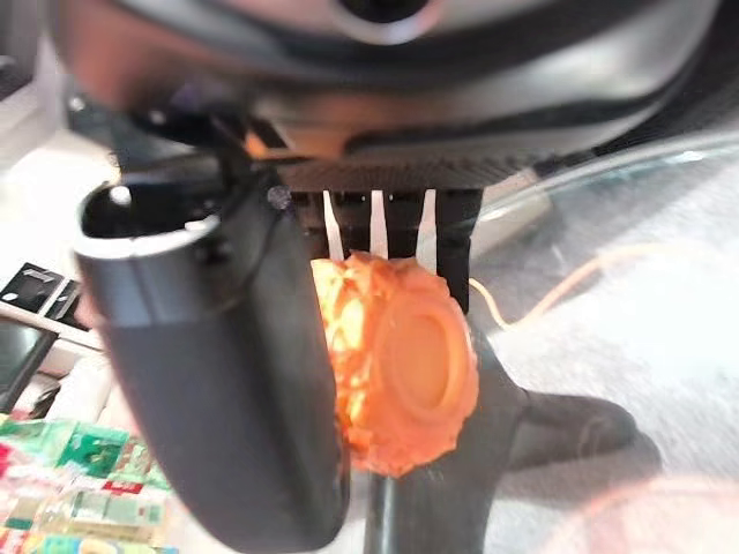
Say the depth of the point at (659, 383). Round it. Write numbers in words.
fifteen centimetres
Is it the point at (433, 424) or the point at (646, 282) that's farther from the camera?
the point at (646, 282)
Out of the point at (307, 74) and the point at (622, 522), which one is the farther away?
the point at (622, 522)
From the point at (433, 424), how far is the point at (622, 522)? Round it. Write numbers in words.
eleven centimetres
What depth would a depth sensor at the camera report for the point at (404, 323)? Round it. Write numbers in words.
ten centimetres
how far away is the point at (367, 369) from the camera in this shot
Round it. Write numbers in words.
nine centimetres
If you stretched a string from the point at (307, 74) straight to the point at (646, 282), how long would it be? Round it. Write numbers in words.
twenty centimetres
Please give distance of the point at (367, 369) from the point at (659, 383). Round it. Write numbers in words.
fifteen centimetres
